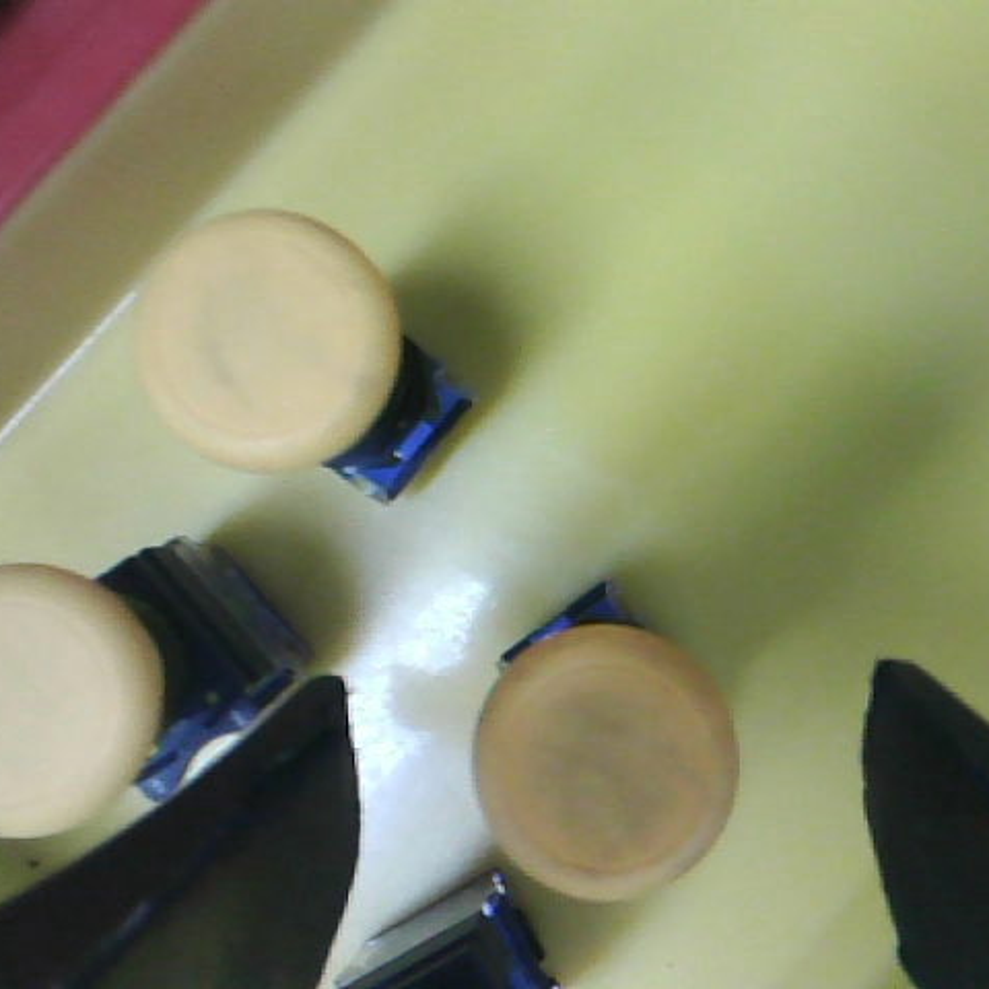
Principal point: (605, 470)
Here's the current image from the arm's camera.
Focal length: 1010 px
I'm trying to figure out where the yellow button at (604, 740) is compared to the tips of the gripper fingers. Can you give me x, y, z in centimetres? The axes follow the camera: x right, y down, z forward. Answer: (-0.3, 0.5, 2.4)
